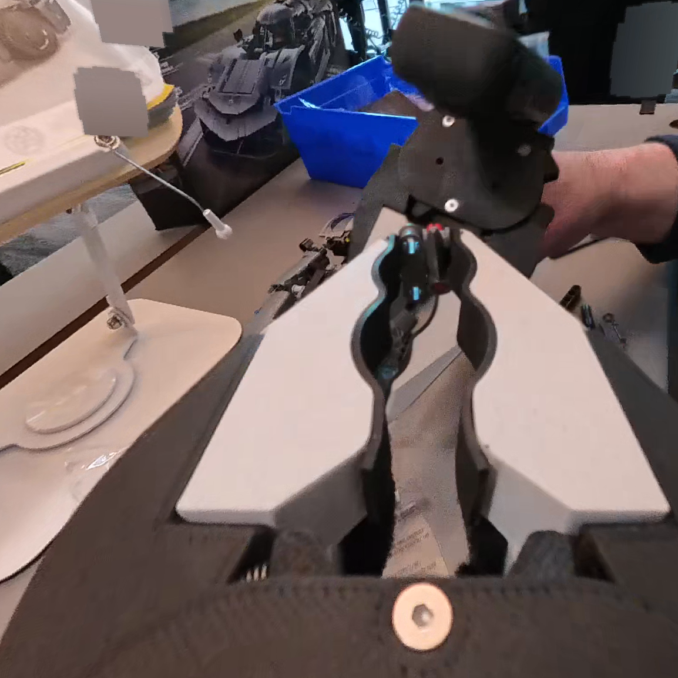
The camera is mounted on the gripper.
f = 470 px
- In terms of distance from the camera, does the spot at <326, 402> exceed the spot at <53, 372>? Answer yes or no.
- no
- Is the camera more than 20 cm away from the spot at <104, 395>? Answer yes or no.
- yes
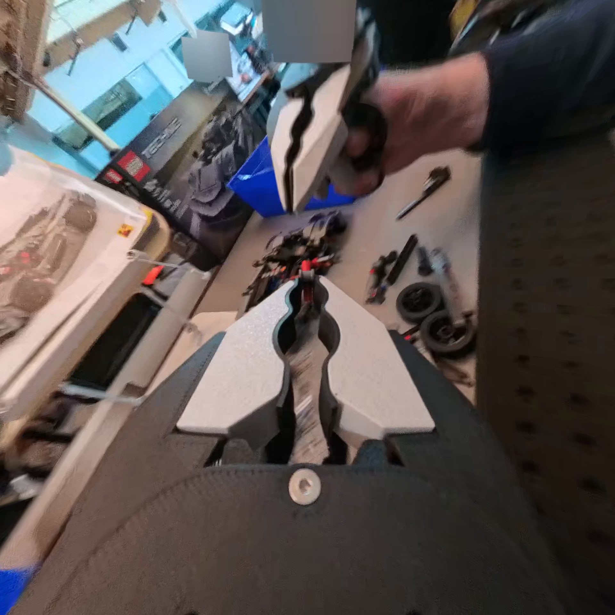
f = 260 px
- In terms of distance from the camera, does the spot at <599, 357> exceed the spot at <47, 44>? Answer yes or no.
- no
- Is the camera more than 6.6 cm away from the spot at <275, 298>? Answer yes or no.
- yes
